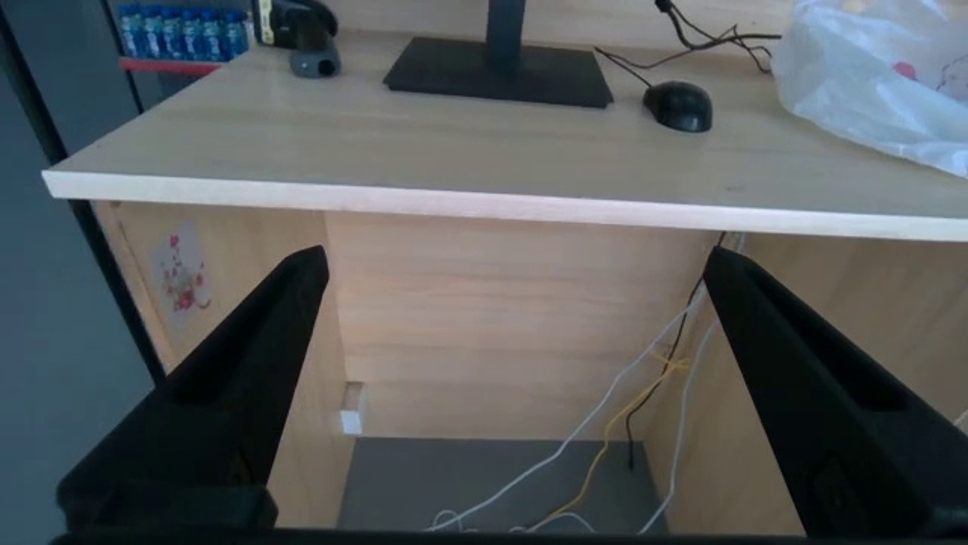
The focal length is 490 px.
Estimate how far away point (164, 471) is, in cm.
6.9
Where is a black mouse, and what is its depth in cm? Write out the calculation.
Location: (676, 100)
Edge pixels: (646, 107), (711, 107)
Span in pixels = 711 - 646 = 65 px
True span ≈ 6.0 cm
Distance = focal length * true span / span in pixels = 490 * 6.0 / 65 = 45.2 cm
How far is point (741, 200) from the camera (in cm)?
33.5
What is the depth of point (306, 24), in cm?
54.6
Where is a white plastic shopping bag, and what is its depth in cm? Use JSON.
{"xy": [868, 62], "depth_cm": 43.7}
